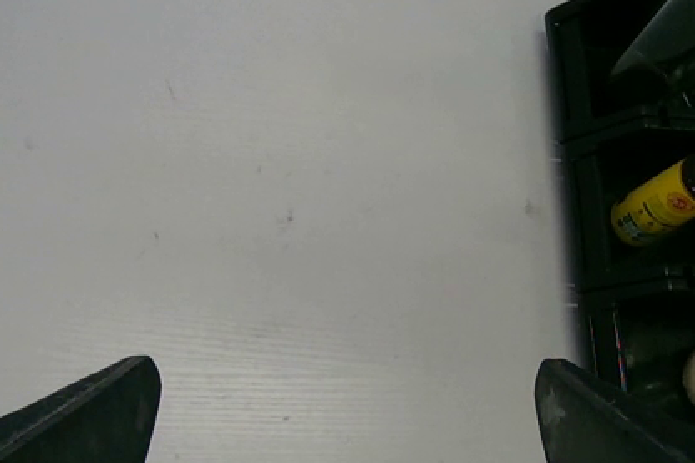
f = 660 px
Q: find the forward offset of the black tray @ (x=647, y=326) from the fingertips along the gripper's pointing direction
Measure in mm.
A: about 222 mm
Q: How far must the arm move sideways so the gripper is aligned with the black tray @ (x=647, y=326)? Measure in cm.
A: right by 22.0 cm
